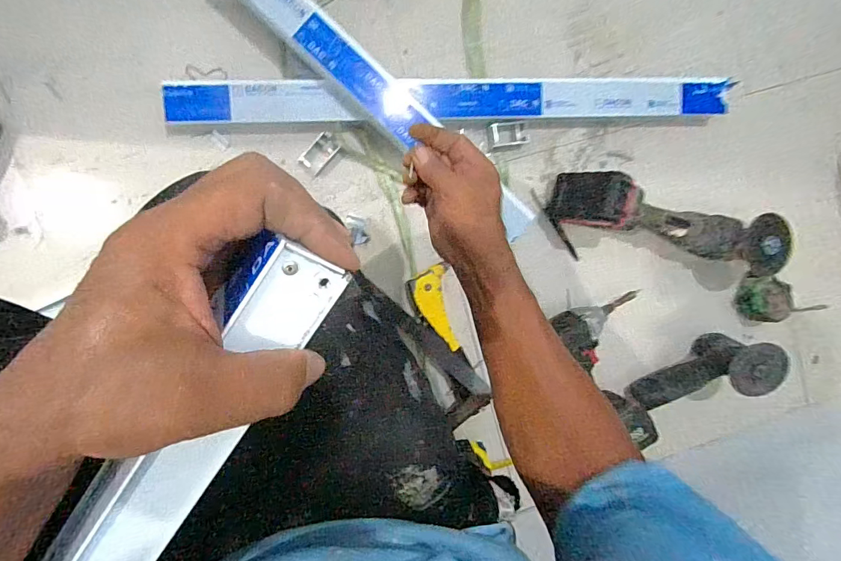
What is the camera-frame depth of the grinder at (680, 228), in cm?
68.1
